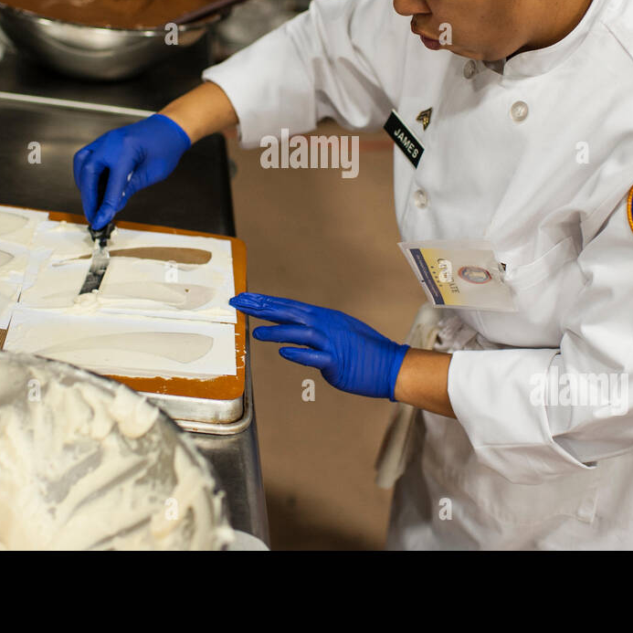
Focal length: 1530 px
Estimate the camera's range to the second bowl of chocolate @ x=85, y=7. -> 6.8 feet
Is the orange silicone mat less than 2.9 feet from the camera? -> no
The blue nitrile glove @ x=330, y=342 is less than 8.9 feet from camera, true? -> yes
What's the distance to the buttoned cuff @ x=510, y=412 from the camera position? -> 4.8 feet
